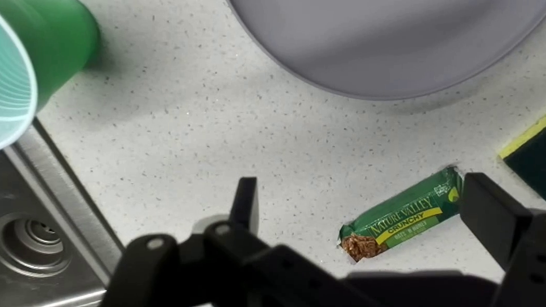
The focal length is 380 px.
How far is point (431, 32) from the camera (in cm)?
29.6
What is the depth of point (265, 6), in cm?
28.0
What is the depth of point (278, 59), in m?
0.292
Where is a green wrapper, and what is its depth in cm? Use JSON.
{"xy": [403, 216], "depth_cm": 34.8}
